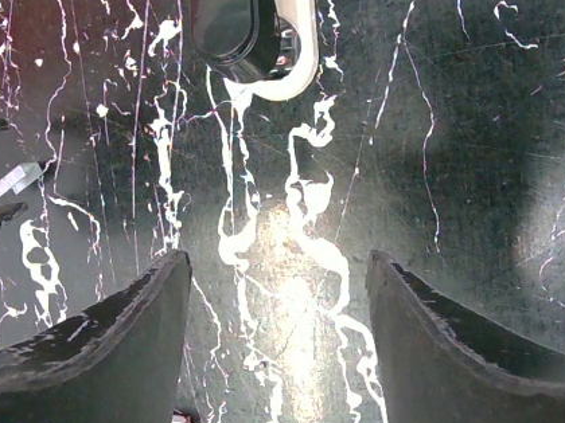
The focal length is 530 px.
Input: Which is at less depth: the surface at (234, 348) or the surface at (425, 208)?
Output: The surface at (425, 208).
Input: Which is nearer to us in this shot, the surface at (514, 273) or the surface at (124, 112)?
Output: The surface at (514, 273).
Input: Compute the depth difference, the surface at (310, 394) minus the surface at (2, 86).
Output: Approximately -4 centimeters.
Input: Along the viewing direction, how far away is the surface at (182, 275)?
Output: Approximately 14 centimeters.
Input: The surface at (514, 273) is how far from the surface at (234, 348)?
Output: Approximately 14 centimeters.
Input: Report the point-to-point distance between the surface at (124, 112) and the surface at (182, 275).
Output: Approximately 16 centimeters.
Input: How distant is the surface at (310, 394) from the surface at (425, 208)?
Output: Approximately 11 centimeters.
